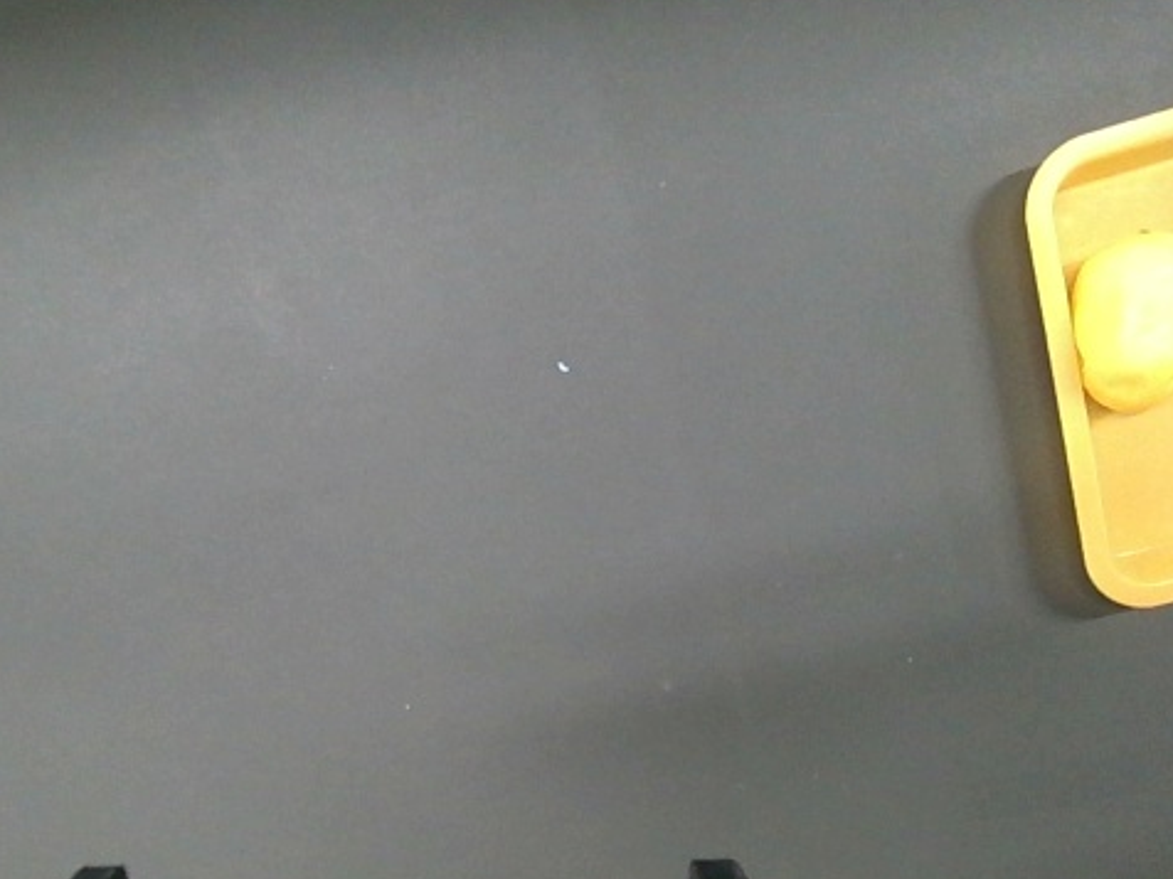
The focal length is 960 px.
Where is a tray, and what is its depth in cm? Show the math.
Pixel: (1164, 478)
Edge pixels: (1139, 119), (1139, 604)
Apparent size = 604 - 119 = 485 px
Real size ≈ 26.4 cm
Depth = focal length * real size / apparent size = 960 * 26.4 / 485 = 52.3 cm
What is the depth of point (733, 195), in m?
0.536
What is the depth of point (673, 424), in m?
0.560
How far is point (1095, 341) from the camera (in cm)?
50.5
